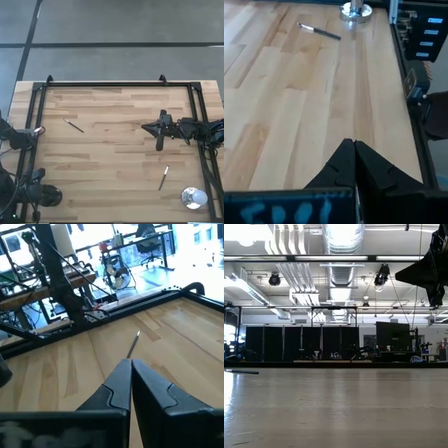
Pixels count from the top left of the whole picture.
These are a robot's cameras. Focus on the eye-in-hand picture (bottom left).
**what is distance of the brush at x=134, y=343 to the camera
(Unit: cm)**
The brush at x=134, y=343 sits about 51.6 cm away.

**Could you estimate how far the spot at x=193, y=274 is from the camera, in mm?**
That's 3651 mm.

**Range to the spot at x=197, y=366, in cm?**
It's about 38.5 cm away.

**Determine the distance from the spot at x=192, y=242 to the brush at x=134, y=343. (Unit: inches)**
Roughly 188.3 in in a straight line.

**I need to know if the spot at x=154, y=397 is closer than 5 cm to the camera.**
No.

